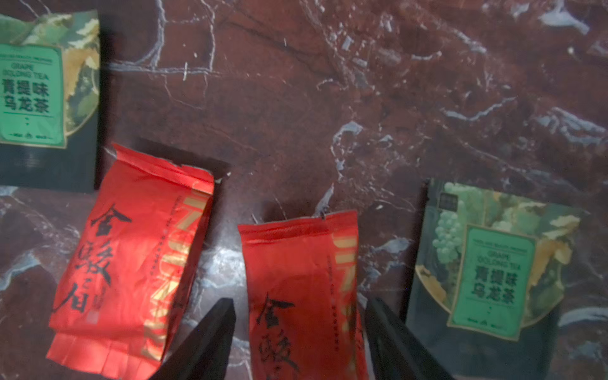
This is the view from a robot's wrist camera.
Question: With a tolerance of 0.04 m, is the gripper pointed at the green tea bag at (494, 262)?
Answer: Nope.

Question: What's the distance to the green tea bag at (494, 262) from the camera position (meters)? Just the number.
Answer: 0.109

